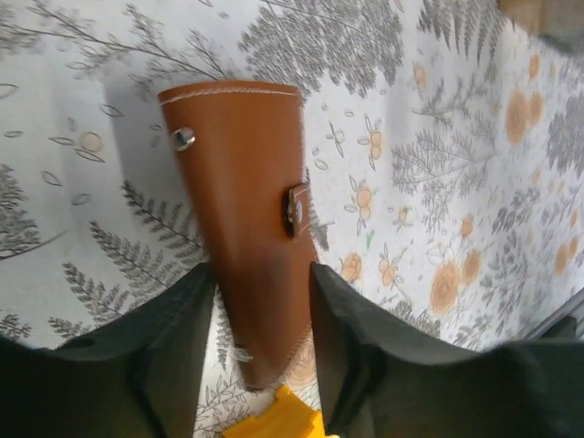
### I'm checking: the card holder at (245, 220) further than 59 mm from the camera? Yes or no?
Yes

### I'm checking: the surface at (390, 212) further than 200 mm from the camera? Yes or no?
Yes

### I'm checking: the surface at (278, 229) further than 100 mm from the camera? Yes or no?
Yes

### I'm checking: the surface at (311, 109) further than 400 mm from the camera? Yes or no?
No

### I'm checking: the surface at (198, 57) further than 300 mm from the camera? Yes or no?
No

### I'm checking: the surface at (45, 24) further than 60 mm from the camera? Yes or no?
Yes

